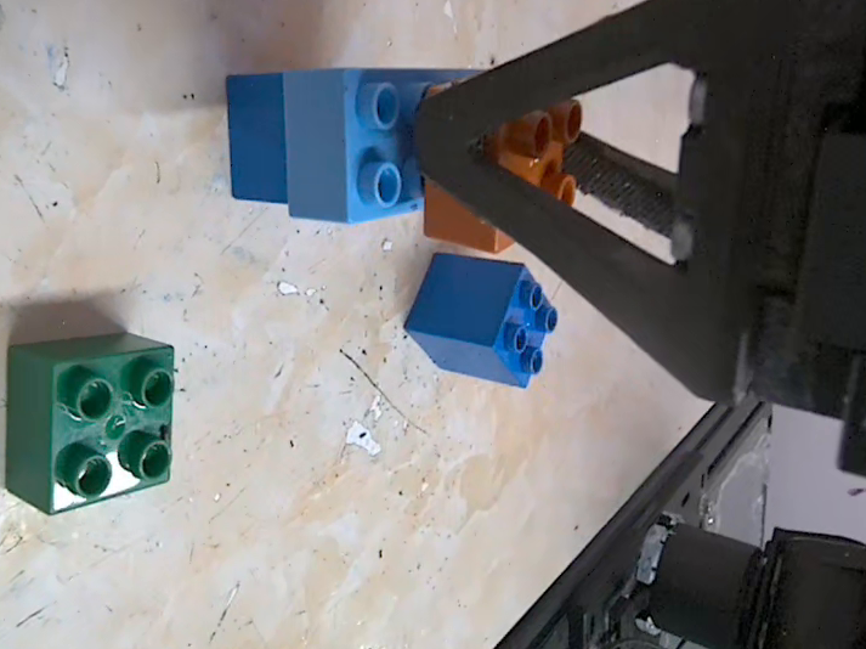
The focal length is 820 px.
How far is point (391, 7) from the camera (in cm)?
27.1
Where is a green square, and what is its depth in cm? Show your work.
Pixel: (86, 447)
Endpoints: (6, 423), (171, 423)
Size in pixels = 171 − 6 = 165 px
Actual size ≈ 3.6 cm
Distance = focal length × actual size ÷ size in pixels = 820 × 3.6 ÷ 165 = 17.9 cm
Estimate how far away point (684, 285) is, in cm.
13.7
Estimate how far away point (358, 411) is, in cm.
28.3
